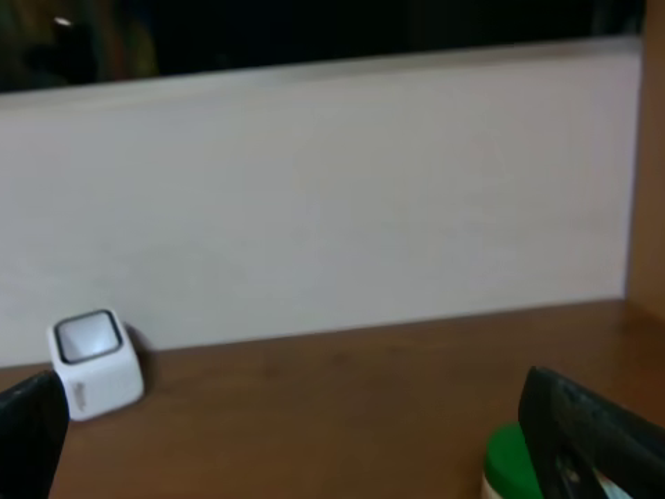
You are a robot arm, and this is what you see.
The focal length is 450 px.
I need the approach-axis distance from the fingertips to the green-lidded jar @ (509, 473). Approx. 12.9 cm.
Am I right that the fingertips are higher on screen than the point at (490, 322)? No.
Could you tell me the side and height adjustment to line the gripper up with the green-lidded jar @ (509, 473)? Right: 14.1 cm; down: 17.9 cm.
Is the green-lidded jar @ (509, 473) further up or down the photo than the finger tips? Down.
